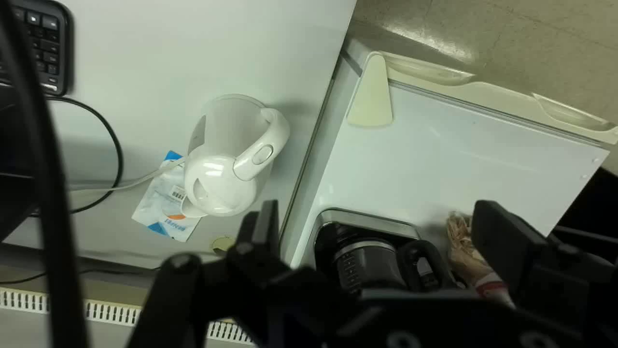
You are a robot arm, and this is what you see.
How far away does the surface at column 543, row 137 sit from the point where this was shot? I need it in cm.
62.4
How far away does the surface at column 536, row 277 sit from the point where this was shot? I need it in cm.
9.7
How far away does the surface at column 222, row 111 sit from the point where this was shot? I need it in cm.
64.6
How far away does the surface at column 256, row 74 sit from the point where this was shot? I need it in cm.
69.7
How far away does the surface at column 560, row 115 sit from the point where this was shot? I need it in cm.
62.1
